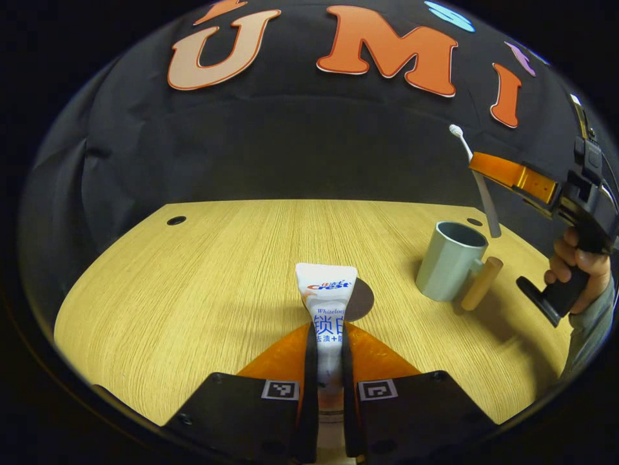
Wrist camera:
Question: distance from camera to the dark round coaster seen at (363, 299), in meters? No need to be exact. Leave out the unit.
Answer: 0.24

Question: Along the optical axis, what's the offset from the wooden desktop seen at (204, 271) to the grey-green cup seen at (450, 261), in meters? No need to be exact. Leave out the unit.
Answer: -0.09

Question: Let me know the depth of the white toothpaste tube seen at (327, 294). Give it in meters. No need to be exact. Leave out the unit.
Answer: 0.15

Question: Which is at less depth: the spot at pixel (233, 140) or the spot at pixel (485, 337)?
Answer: spot at pixel (485, 337)

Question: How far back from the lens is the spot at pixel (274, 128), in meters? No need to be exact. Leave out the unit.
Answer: 0.44

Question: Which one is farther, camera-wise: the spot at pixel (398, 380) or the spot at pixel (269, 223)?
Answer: spot at pixel (269, 223)

